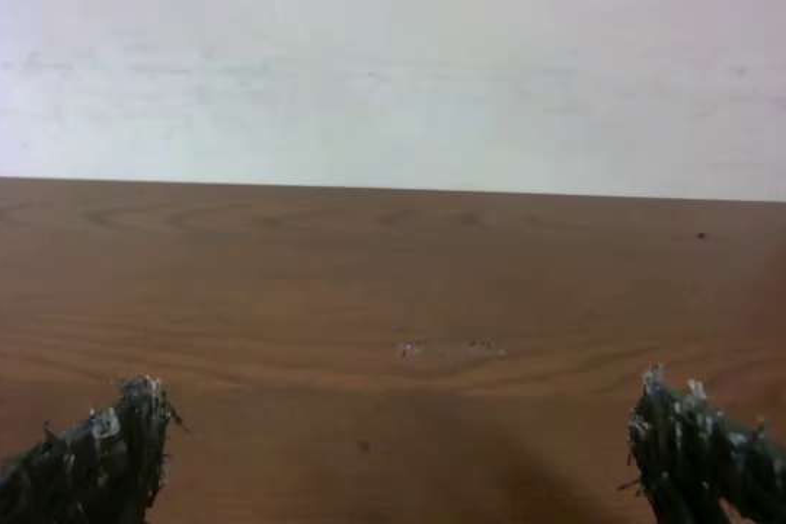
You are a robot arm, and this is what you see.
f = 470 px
the wooden side board at [248, 291] left/right of gripper: left
